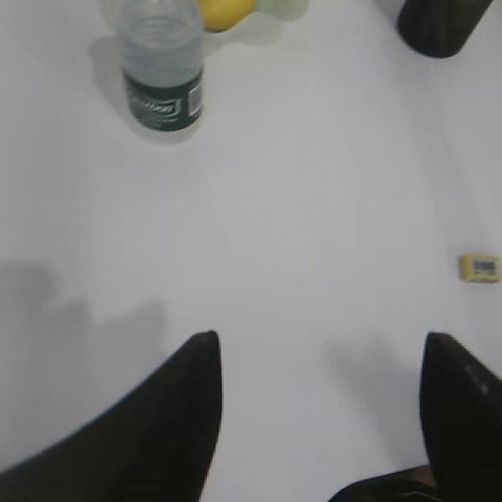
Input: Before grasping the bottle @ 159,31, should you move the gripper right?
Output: Nope.
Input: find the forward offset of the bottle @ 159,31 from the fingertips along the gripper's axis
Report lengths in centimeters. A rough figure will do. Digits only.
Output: 26
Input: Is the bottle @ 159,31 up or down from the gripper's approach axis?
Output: up
